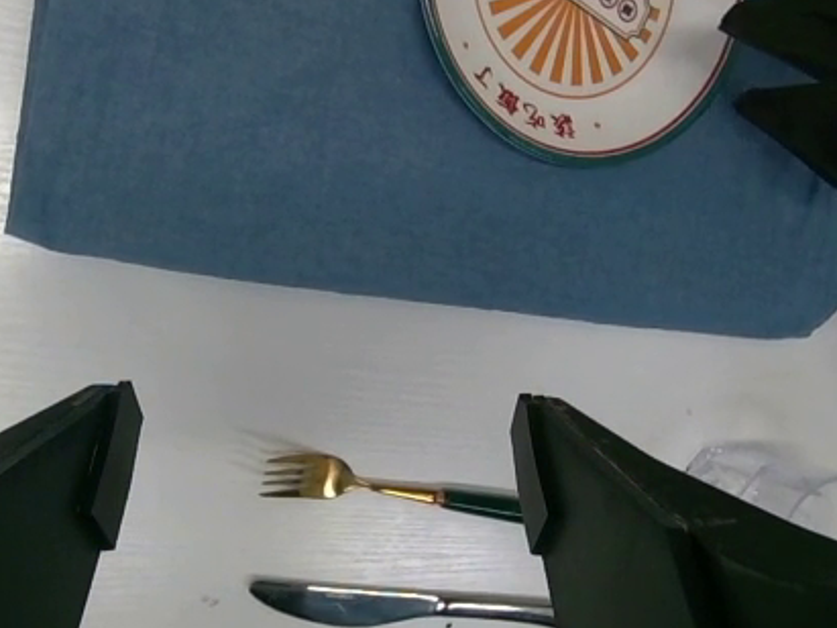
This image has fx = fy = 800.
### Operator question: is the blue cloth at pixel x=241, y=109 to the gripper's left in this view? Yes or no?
yes

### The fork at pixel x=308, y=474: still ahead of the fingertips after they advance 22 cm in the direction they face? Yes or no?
no

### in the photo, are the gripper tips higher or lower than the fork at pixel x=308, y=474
higher

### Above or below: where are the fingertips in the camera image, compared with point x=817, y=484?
above

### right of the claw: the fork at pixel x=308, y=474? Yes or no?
no

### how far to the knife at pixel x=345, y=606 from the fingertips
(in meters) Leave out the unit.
0.319

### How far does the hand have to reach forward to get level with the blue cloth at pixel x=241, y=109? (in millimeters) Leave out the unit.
235

